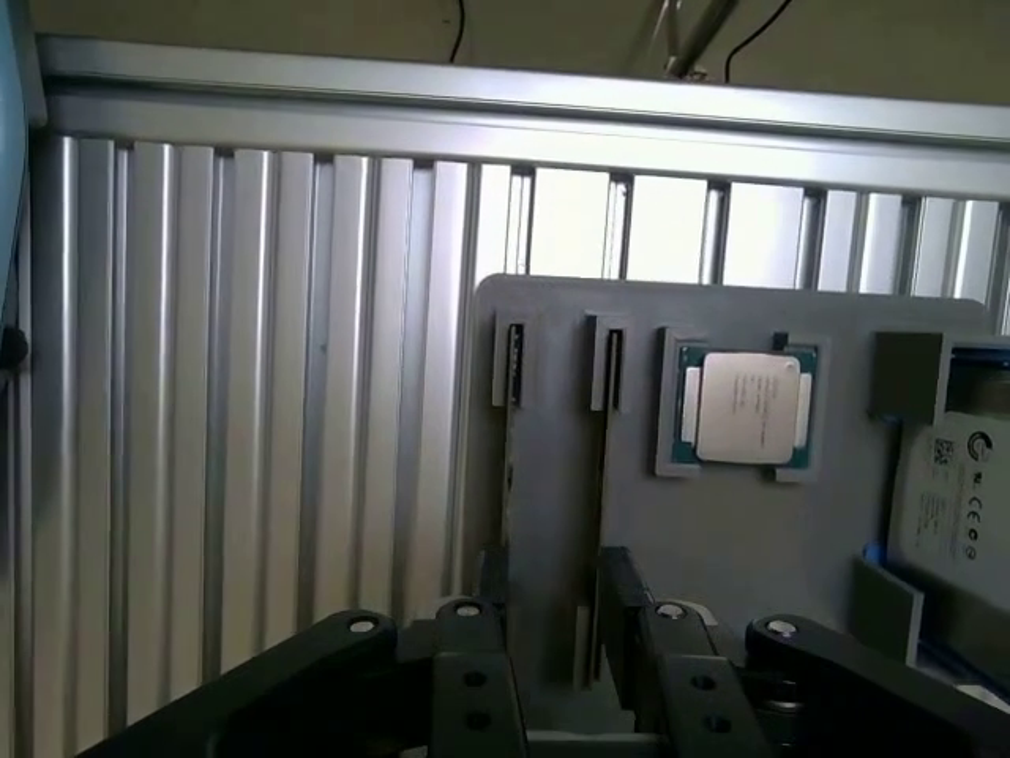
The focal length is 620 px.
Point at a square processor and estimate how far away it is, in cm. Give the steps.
Location: (745, 401)
Edge pixels: (681, 403), (810, 408)
Span in pixels = √((810 - 681)² + (408 - 403)²) = 129 px
Real span ≈ 5.0 cm
Depth = focal length · real span / span in pixels = 620 · 5.0 / 129 = 24.0 cm
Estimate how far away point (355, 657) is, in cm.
9.4
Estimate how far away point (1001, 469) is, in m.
0.196
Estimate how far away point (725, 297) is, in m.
0.246
